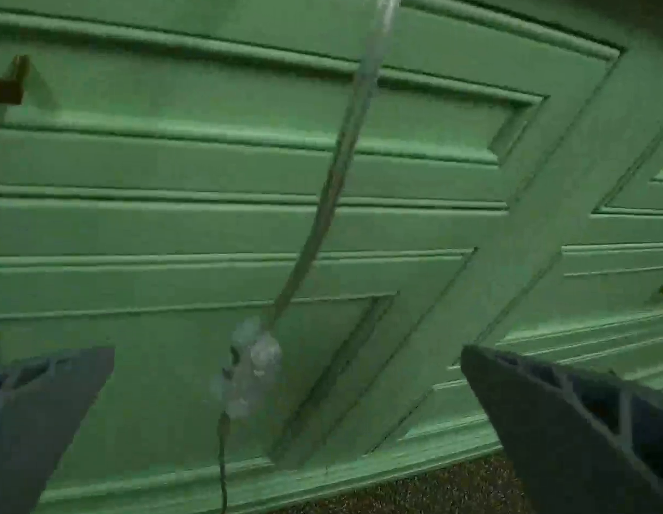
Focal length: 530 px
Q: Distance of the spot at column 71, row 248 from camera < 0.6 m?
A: Yes.
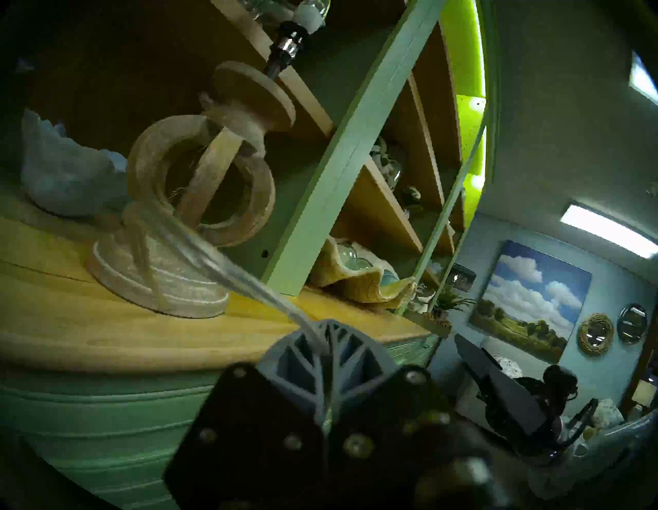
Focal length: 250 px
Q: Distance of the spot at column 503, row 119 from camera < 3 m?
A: Yes.
